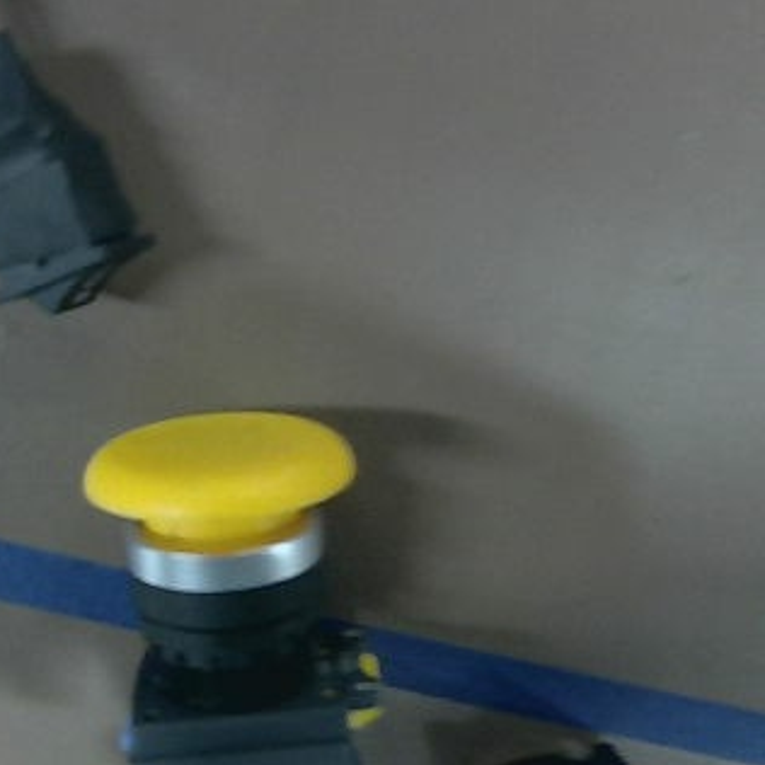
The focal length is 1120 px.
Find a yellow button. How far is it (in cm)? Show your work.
Pixel: (214, 482)
Edge pixels: (89, 494), (354, 470)
Apparent size = √((354 - 89)² + (494 - 470)²) = 266 px
Actual size ≈ 3.8 cm
Distance = focal length · actual size / apparent size = 1120 · 3.8 / 266 = 16.0 cm
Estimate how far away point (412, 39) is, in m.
0.175
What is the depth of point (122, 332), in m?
0.180
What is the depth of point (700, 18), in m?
0.177
